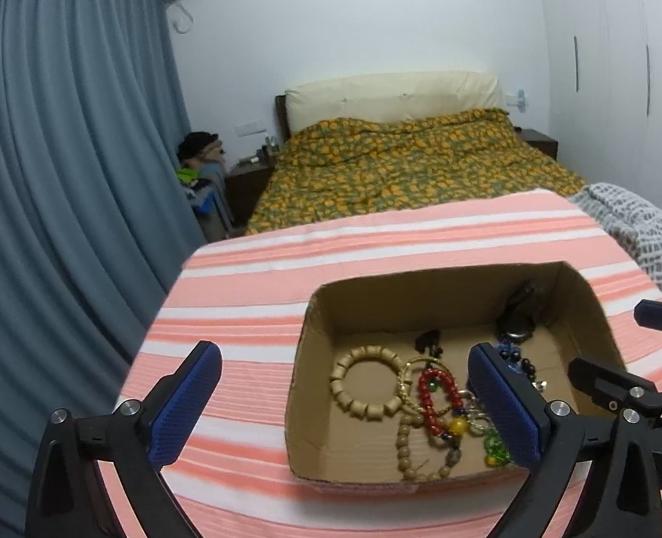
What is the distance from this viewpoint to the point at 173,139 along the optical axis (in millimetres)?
1915

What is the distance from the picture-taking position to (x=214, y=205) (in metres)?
2.022

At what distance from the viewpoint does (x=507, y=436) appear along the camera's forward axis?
7.1 centimetres

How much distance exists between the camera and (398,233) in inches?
20.71

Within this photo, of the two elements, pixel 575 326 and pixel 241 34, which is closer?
pixel 575 326

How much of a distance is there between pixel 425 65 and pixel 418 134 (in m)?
0.646

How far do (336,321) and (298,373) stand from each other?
10.4cm

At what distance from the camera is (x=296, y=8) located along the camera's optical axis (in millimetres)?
1548

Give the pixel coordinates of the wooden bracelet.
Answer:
[367, 386]

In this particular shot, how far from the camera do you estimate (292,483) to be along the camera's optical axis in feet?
0.754

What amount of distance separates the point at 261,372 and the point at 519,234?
482 millimetres

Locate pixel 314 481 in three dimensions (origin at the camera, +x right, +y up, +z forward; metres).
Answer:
(-0.013, -0.150, 0.170)

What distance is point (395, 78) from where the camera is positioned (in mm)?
1771

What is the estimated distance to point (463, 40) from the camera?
160.9cm

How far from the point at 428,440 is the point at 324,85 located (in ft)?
7.173

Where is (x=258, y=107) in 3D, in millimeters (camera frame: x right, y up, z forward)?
(-590, 1270, 2049)

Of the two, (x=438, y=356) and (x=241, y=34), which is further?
(x=241, y=34)
